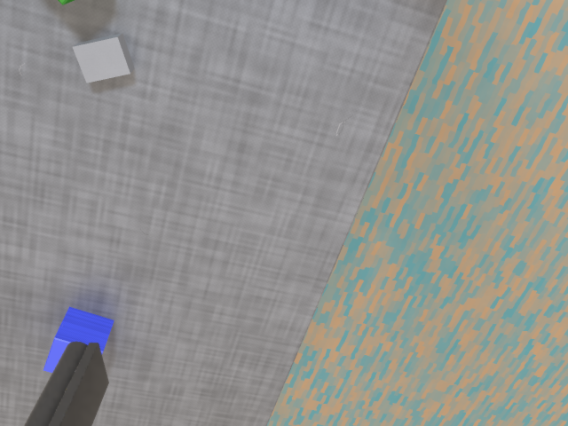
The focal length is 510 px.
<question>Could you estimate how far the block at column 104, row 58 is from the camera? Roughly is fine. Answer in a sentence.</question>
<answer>In camera coordinates, the block at column 104, row 58 has a depth of 0.33 m.</answer>
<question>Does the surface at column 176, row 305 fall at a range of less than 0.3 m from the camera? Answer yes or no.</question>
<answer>no</answer>
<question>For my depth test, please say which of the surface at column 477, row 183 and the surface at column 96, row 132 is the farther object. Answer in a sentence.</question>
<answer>In terms of distance to the camera, between the surface at column 477, row 183 and the surface at column 96, row 132 the larger belongs to the surface at column 477, row 183.</answer>
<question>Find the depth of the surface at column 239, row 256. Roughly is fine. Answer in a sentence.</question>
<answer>Seen from the camera, the surface at column 239, row 256 lies at a depth of 0.43 m.</answer>
